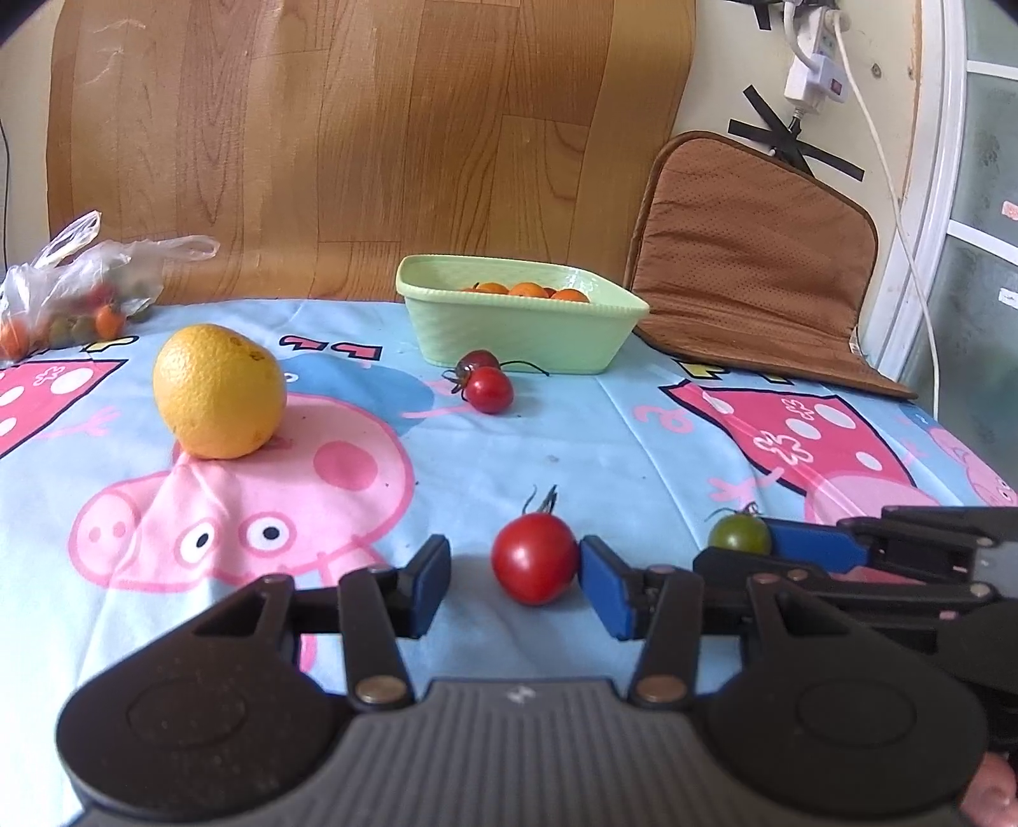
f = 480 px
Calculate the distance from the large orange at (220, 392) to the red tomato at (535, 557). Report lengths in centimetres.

13.9 centimeters

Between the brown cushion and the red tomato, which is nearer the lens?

The red tomato

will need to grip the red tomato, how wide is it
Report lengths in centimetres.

2.8 centimeters

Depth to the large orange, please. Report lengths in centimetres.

16.4 centimeters

